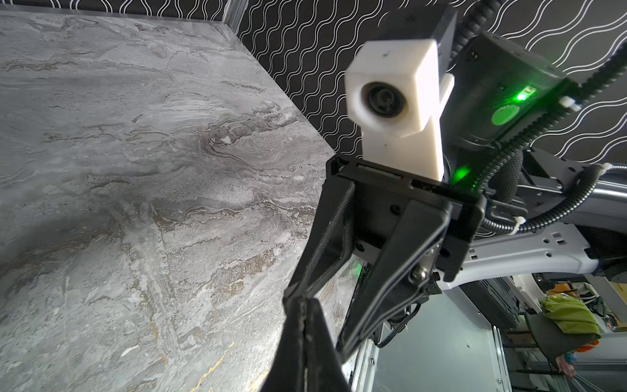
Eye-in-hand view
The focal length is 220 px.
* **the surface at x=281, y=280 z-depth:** 377 mm.
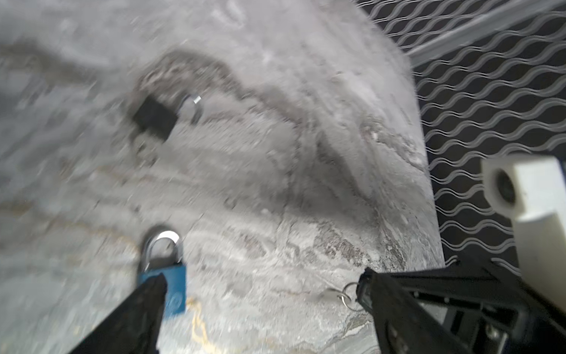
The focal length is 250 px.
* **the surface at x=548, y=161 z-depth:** 136 mm.
